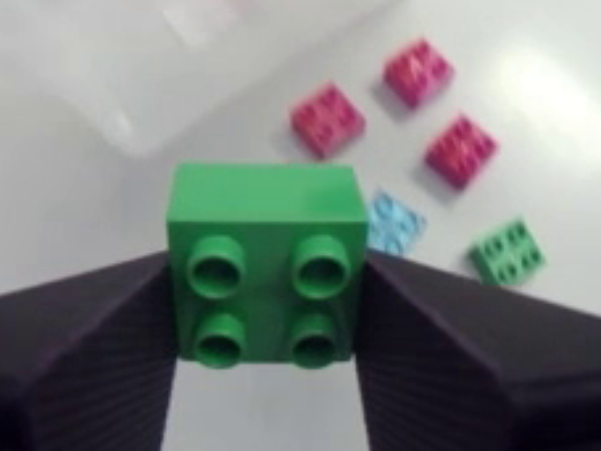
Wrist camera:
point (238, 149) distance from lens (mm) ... 350
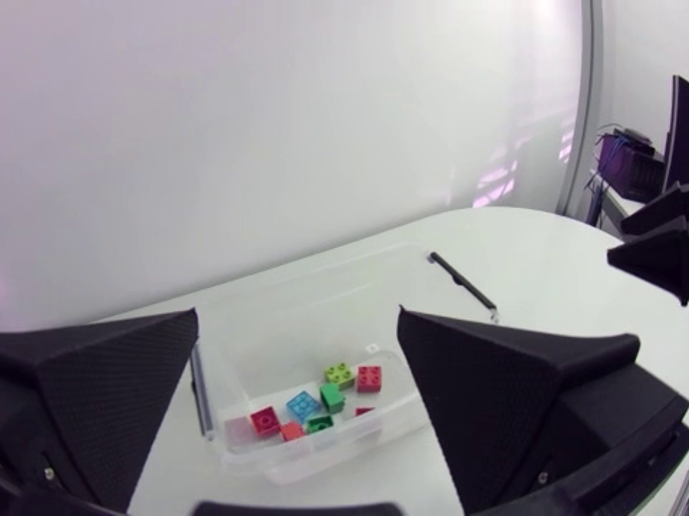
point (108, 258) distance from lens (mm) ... 468
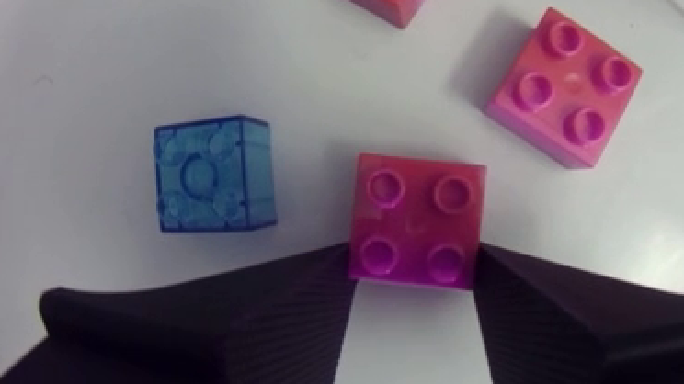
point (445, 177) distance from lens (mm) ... 92
